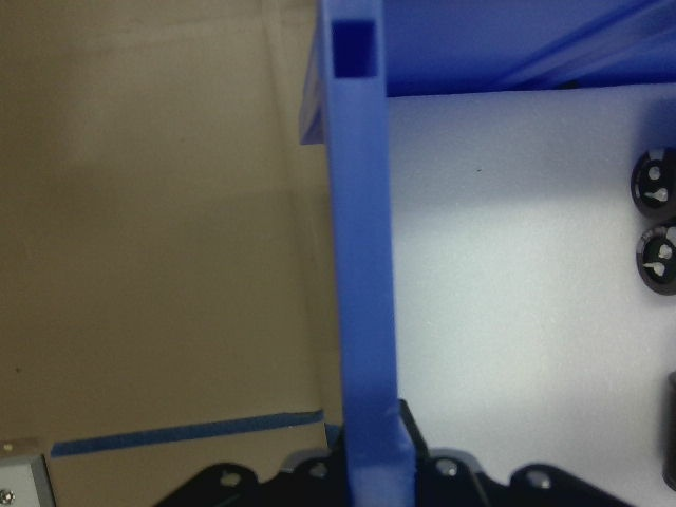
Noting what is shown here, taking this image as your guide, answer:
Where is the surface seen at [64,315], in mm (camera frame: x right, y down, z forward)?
(-175, 40, 308)

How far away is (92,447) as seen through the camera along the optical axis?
318mm

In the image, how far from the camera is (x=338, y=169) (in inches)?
3.99

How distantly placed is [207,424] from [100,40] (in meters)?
0.247

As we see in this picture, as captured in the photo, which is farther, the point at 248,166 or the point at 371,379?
the point at 248,166

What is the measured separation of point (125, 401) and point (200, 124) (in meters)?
0.184

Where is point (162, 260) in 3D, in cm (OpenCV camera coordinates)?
(-11.3, 0.5, 30.6)

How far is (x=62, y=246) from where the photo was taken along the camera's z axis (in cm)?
30.3

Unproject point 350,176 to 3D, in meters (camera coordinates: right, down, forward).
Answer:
(0.002, -0.016, 0.102)

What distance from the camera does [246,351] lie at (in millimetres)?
314

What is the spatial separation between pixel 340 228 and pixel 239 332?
0.226 meters

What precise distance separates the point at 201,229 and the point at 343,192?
8.70 inches

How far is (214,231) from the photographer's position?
1.000ft

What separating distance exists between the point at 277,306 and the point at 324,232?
0.184 feet

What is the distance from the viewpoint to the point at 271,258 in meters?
0.307

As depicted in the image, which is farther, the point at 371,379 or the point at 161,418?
the point at 161,418

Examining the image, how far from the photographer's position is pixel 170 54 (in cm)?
29.3

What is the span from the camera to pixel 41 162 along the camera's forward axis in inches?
11.72

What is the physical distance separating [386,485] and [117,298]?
9.86 inches

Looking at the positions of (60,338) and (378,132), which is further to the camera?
(60,338)

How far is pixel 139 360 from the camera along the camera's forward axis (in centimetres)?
31.3
